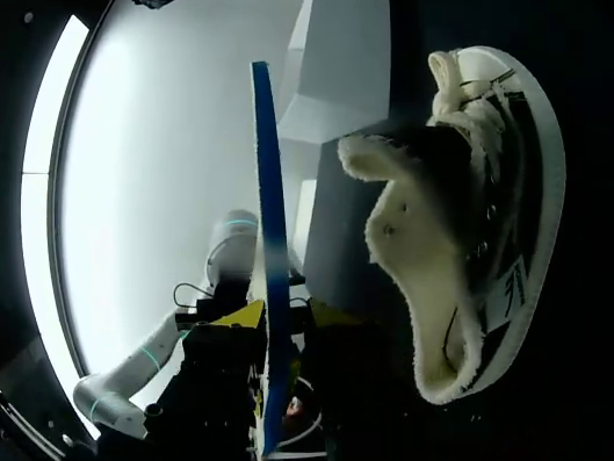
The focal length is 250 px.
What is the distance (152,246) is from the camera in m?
1.39

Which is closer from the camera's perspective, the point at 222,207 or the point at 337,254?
the point at 337,254

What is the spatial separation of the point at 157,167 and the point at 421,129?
5.265 feet

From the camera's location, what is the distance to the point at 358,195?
0.42 metres

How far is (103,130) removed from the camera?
1.16 meters

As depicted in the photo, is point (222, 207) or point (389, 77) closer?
point (389, 77)

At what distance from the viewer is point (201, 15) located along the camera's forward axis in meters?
1.13

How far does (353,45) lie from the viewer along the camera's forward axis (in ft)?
0.95

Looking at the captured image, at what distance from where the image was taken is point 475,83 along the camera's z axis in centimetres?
10.8

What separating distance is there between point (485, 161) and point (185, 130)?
158.8cm

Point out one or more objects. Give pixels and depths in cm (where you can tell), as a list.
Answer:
- shoe (460, 228): 8.2 cm
- insole (274, 287)

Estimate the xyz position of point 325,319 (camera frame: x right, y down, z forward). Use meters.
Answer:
(0.007, 0.034, 0.089)

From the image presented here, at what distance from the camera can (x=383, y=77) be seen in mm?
311

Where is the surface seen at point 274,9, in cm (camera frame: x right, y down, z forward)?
(-19.7, -157.3, 121.7)

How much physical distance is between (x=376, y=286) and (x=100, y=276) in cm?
194.6

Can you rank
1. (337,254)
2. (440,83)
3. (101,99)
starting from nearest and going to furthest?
1. (440,83)
2. (337,254)
3. (101,99)

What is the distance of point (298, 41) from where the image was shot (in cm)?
54.0

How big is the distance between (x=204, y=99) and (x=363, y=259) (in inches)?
57.03
